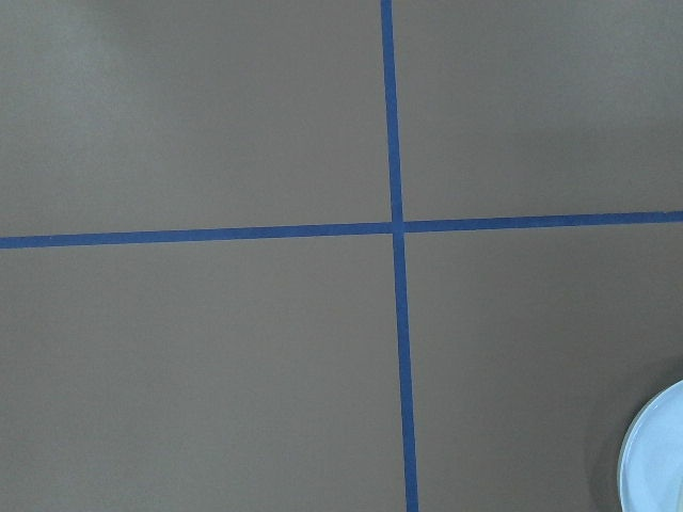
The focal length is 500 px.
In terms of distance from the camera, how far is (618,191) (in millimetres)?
427

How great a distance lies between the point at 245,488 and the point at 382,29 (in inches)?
16.10

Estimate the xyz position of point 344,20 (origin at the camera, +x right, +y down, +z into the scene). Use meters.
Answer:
(0.002, -0.211, 0.439)

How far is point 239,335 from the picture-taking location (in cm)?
41.7

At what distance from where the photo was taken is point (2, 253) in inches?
16.65

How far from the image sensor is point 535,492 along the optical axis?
16.04 inches

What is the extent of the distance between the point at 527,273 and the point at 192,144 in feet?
1.011

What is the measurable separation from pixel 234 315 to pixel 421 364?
0.532 ft

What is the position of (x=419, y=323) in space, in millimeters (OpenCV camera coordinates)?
(66, 55, 418)

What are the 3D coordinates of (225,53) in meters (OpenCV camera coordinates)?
(-0.102, -0.181, 0.437)

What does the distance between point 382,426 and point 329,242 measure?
159mm

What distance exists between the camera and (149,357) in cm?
41.6

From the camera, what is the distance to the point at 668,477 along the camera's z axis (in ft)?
1.333

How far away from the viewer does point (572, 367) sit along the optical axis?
16.37 inches

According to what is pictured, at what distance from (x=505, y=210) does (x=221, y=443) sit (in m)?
0.309

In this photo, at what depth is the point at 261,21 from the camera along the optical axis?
1.441 feet

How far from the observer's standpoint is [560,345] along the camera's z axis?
0.417 metres

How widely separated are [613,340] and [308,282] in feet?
0.856
